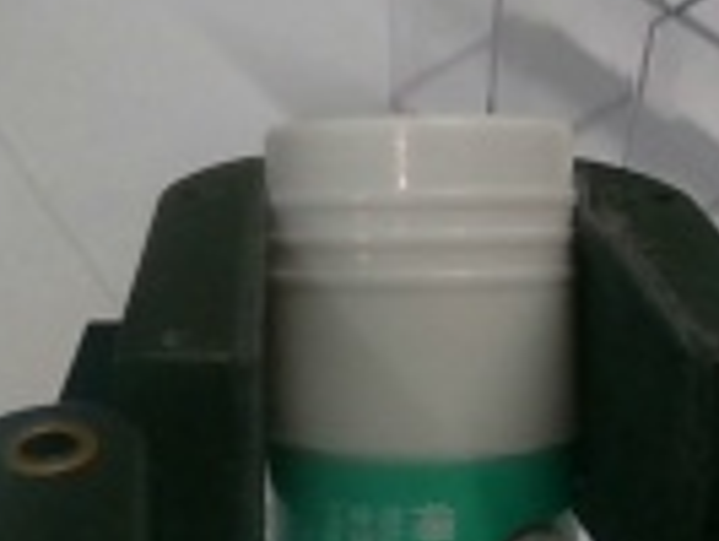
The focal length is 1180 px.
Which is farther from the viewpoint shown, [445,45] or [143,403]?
[445,45]

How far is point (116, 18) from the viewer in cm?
35.0

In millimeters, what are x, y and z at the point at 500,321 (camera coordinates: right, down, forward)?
(10, 4, 90)

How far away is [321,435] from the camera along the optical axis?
0.090 m

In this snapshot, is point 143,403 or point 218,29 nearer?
point 143,403

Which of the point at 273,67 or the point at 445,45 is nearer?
the point at 445,45

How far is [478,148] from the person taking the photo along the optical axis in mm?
90

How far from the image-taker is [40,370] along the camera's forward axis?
270 mm

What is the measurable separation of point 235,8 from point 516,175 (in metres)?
0.275

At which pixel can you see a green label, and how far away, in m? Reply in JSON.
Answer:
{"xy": [413, 484], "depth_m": 0.088}

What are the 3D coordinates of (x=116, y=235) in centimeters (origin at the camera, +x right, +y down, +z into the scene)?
(-6.2, -0.9, 29.6)

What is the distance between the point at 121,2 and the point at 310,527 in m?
0.292

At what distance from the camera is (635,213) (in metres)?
0.094

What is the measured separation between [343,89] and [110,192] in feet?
0.233

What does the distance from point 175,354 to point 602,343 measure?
0.111 feet

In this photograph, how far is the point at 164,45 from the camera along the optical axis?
34.2 centimetres

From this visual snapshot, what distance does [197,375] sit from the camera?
0.240ft

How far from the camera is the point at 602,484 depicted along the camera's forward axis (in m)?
0.090
